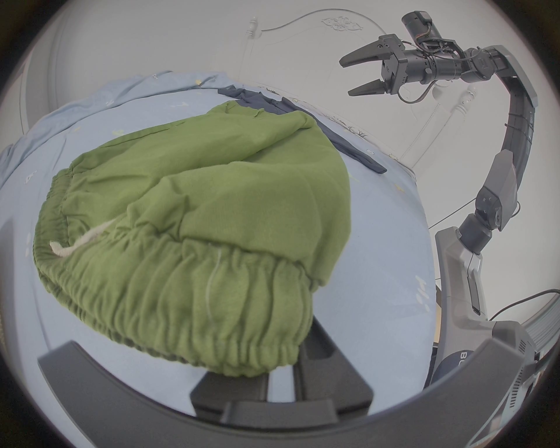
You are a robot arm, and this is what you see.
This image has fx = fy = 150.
1. Where along the depth axis is pixel (270, 144), counting from the camera, in cm?
20.1 centimeters
2. How much is the distance from pixel (157, 115) to pixel (171, 162), in cm?
31.2 centimeters
3. Pixel (306, 99) and pixel (380, 221): which one is nearer to the camera?
pixel (380, 221)
4. Under 22 centimeters from the camera, pixel (171, 162)?
yes
5. What's nearer the camera in this picture, pixel (179, 134) or pixel (376, 285)?
pixel (376, 285)
6. Find the distance between pixel (157, 115) and the camera. Report lengths in cm.
23.3 centimeters
